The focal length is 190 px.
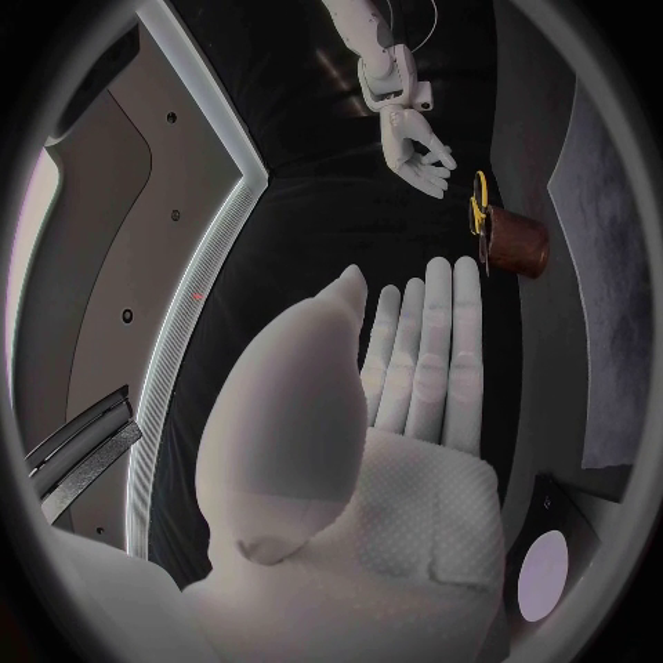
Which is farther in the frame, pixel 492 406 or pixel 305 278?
pixel 305 278

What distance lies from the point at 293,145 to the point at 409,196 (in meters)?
1.02

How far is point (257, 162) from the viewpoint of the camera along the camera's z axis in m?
1.30

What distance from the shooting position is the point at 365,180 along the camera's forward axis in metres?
1.00

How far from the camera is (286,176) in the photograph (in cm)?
136.8

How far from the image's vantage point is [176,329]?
1.13 m

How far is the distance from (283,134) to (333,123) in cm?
43.2

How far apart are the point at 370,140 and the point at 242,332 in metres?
1.31

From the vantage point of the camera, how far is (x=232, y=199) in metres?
1.26

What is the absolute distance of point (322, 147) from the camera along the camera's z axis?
1157mm

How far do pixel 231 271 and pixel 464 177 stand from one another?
5.220ft

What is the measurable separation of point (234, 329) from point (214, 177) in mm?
1006

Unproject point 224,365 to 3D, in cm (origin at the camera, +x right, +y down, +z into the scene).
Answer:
(-64.5, 15.3, 98.7)

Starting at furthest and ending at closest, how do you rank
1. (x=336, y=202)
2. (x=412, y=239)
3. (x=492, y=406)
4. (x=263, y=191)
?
(x=263, y=191) → (x=336, y=202) → (x=412, y=239) → (x=492, y=406)

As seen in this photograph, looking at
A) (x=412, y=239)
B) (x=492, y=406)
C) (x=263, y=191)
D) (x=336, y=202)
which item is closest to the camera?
(x=492, y=406)

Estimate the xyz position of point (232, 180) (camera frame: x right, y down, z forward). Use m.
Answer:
(-0.830, -1.004, 1.214)

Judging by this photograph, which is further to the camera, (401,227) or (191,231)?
(191,231)

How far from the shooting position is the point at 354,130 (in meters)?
0.99

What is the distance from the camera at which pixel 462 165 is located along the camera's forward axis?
2.458 feet

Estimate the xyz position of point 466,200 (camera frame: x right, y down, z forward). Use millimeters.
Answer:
(681, -544, 731)

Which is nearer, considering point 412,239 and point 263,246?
point 412,239

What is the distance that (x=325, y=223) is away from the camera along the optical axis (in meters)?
1.01

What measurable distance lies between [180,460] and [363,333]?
140.3cm
